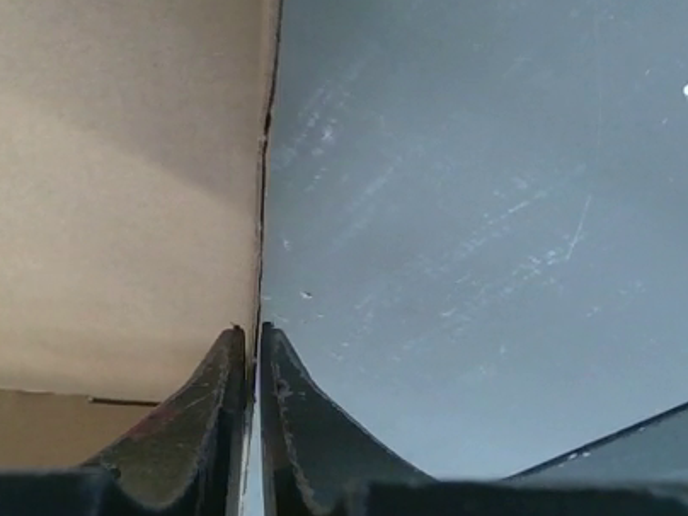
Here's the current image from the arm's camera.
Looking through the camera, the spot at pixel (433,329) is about 21.2 centimeters away.
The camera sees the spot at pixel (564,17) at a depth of 13.5 centimeters.
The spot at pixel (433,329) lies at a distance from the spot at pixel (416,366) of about 2.2 centimeters.
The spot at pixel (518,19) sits 13.5 centimeters from the camera.
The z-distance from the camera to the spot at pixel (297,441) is 8.5 centimeters.
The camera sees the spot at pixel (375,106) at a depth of 15.0 centimeters.
